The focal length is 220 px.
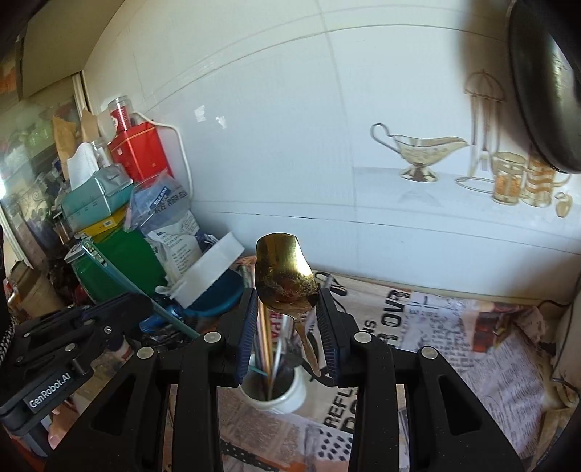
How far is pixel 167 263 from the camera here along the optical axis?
0.376 meters

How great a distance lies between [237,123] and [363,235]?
0.284m

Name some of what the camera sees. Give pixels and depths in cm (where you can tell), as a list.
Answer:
- gold spoon (285,272): 10.9 cm
- white cup (276,394)
- teal utensil (122,276)

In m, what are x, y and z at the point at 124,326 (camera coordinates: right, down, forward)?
(-0.098, 0.053, 0.105)

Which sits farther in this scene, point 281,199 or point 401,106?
point 281,199

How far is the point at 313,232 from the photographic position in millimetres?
409

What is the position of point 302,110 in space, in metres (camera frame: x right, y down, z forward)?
(0.026, -0.182, 0.277)

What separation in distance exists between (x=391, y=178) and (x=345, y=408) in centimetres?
34.9

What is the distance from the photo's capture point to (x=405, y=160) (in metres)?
0.254

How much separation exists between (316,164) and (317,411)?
38.3cm

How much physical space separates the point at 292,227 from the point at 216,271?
16.2cm

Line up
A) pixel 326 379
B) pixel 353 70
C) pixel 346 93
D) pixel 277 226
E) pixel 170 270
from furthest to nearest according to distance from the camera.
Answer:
pixel 277 226 → pixel 170 270 → pixel 326 379 → pixel 346 93 → pixel 353 70

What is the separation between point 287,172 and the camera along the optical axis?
35.4 cm

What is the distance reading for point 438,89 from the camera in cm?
17.2

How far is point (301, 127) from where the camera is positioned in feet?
0.967

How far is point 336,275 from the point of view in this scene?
413 millimetres

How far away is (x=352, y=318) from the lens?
0.091 m

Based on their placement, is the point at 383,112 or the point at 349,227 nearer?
the point at 383,112
